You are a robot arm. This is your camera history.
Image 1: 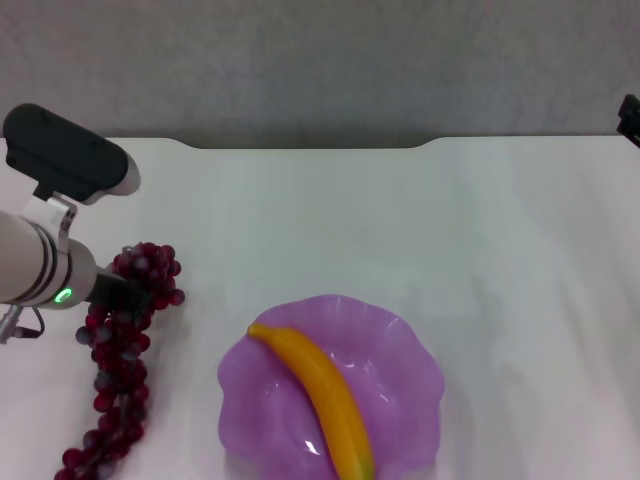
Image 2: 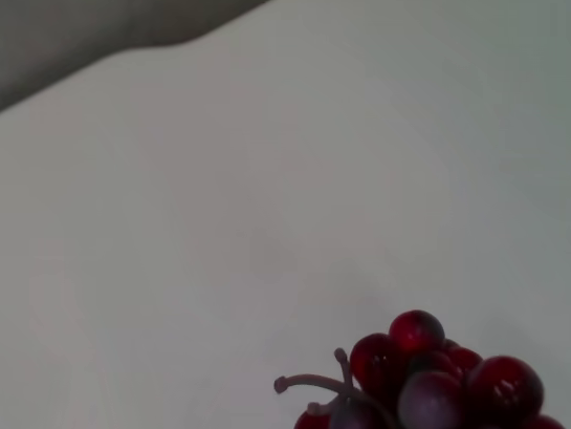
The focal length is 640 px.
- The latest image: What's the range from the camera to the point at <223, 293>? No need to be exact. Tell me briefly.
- Maybe 32 cm.
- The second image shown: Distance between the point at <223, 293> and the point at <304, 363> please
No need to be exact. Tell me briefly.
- Approximately 6 cm.
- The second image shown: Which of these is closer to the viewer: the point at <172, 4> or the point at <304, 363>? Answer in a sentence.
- The point at <304, 363> is nearer.
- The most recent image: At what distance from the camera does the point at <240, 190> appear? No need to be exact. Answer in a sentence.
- I'd estimate 35 cm.
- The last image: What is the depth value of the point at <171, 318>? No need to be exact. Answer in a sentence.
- Its depth is about 32 cm.
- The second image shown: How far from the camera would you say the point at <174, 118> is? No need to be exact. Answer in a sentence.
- The point at <174, 118> sits about 38 cm away.
